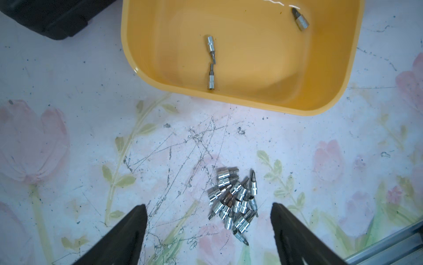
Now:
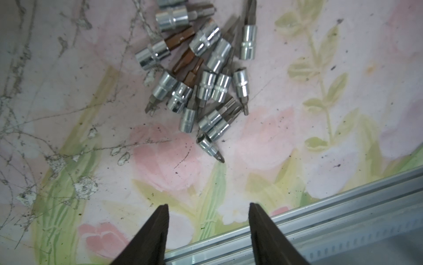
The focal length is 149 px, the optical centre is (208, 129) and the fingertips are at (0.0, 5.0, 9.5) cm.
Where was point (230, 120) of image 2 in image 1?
[249, 221]
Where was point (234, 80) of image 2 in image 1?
[249, 202]
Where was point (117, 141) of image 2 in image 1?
[192, 235]
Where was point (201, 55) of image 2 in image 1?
[234, 194]
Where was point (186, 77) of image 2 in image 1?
[228, 203]
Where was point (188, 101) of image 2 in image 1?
[229, 213]
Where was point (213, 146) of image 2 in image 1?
[242, 236]
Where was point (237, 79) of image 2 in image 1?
[251, 202]
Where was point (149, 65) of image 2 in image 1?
[213, 199]
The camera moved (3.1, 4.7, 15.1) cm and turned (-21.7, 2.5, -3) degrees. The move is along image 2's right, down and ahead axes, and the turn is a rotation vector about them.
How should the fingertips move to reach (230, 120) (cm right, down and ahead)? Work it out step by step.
Match in image 1: (249, 221)
Lens distortion: small, but non-square pixels can throw off triangulation
Estimated depth ≈ 11.5 cm
Right of the camera = (x − centre x) × depth ÷ focal length = (230 − 208) × 11.5 ÷ 149 = 1.7 cm
Down from the camera = (y − centre y) × depth ÷ focal length = (120 − 129) × 11.5 ÷ 149 = -0.7 cm
Offset = (right, down, depth) − fingertips = (1.7, -0.7, 11.5) − (0.0, 5.0, 9.5) = (1.7, -5.7, 2.0) cm
Would the fingertips close on that exact spot? no
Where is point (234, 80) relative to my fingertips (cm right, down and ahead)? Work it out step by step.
Match in image 1: (249, 202)
Lens distortion: small, but non-square pixels can throw off triangulation
Estimated depth ≈ 10.3 cm
Right of the camera ≈ 1.8 cm
Down from the camera ≈ -3.2 cm
Offset = (right, down, depth) − fingertips = (1.8, -3.2, 10.3) − (0.0, 5.0, 9.5) = (1.8, -8.2, 0.8) cm
Would the fingertips close on that exact spot? no
